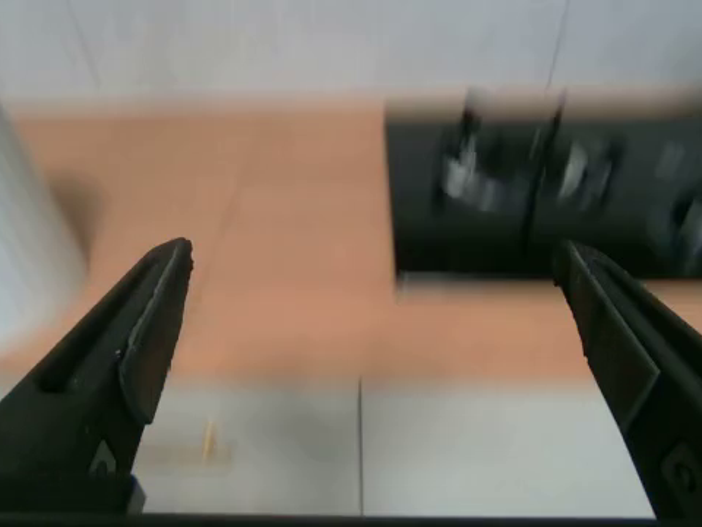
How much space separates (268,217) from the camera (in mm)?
544

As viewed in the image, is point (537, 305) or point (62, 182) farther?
point (62, 182)

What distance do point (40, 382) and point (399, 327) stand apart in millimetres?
372

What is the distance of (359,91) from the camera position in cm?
78.0

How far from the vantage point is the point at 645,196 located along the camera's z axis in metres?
0.571

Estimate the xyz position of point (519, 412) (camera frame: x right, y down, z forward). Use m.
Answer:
(0.132, 0.117, 0.380)

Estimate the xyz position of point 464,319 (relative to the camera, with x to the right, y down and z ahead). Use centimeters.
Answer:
(10.1, 5.1, 43.8)

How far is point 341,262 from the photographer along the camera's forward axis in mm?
490

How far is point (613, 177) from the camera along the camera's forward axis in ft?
1.966

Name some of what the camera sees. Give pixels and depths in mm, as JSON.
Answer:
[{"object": "stove", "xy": [576, 185], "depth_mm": 585}]

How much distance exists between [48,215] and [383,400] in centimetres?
34.7

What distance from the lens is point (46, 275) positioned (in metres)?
0.433

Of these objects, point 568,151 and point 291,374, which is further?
point 568,151

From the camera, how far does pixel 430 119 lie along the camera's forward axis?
2.311 feet

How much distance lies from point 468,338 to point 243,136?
43.8 cm

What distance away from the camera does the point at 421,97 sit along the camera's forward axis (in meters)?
0.765

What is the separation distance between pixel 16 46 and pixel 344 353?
0.838 metres

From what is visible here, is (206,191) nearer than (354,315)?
No
